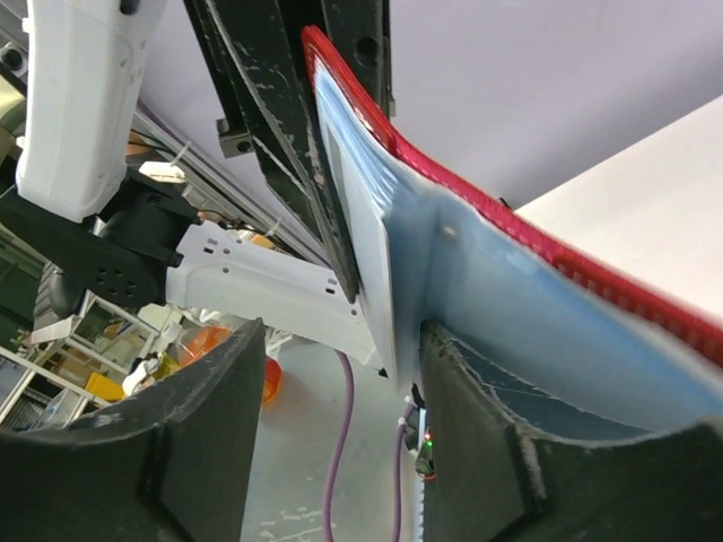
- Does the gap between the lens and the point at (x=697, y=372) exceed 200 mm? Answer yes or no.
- no
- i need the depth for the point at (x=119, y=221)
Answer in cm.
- about 36.7 cm
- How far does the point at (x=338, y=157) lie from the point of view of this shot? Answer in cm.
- about 14.1 cm
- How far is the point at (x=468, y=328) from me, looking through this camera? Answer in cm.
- about 12.5 cm
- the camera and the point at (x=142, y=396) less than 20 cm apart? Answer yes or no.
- yes
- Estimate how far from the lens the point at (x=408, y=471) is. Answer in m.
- about 0.509 m
